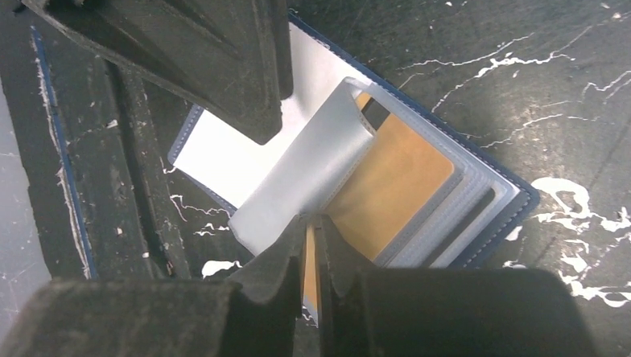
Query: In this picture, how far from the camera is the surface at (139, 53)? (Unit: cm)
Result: The depth of the surface at (139, 53) is 11.0 centimeters.
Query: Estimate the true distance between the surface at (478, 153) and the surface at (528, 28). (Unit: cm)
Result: A straight line from the surface at (478, 153) to the surface at (528, 28) would be 5.3 centimeters long.
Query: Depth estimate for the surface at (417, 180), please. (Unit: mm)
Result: The surface at (417, 180) has a depth from the camera of 131 millimeters.
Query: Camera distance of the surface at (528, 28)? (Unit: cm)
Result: The camera is separated from the surface at (528, 28) by 13.8 centimeters.
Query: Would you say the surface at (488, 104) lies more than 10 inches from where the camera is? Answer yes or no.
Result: no
